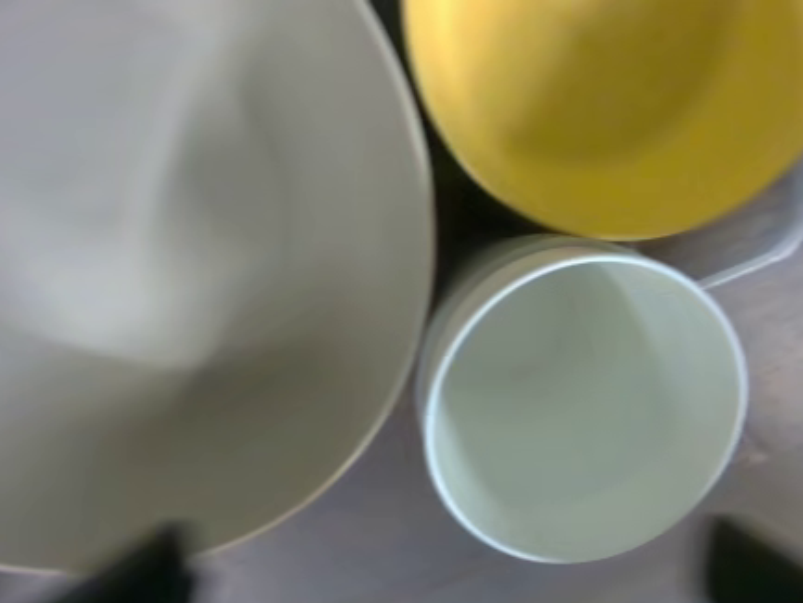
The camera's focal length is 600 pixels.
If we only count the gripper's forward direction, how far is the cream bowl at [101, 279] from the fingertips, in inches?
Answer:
4.4 in
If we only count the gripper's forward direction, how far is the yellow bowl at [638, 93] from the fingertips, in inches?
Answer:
5.3 in
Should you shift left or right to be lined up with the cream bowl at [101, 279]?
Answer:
left
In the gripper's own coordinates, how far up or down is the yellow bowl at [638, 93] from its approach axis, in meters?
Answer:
up by 0.057 m
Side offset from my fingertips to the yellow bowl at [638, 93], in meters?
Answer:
right by 0.059 m
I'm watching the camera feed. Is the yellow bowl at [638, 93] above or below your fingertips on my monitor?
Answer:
above
